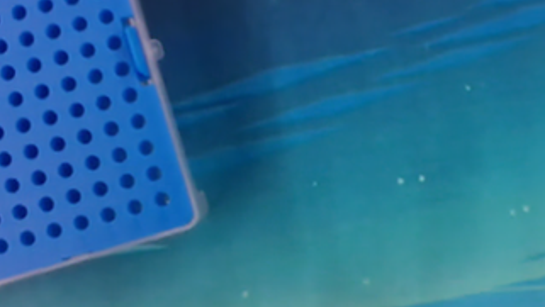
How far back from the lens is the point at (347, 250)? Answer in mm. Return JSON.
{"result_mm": 294}
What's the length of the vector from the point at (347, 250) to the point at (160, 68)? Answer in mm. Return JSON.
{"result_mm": 99}
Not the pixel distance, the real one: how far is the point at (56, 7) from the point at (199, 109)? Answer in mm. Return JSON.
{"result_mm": 62}
